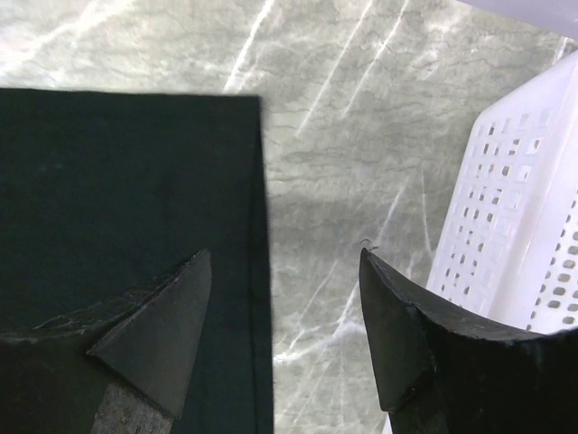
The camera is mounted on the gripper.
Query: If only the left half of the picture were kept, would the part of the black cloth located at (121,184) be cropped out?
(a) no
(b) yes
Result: a
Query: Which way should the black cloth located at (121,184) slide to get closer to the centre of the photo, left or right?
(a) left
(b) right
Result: b
